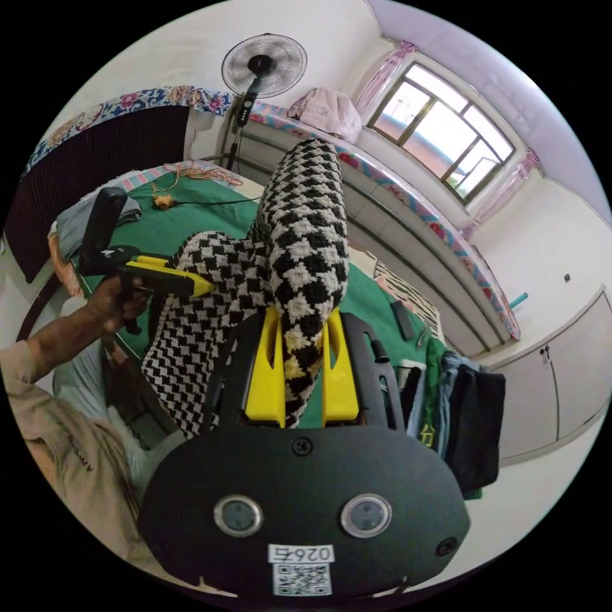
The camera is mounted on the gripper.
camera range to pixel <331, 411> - 6.2 cm
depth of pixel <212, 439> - 4.5 cm
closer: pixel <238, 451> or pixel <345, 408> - pixel <238, 451>
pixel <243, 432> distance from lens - 4.8 cm
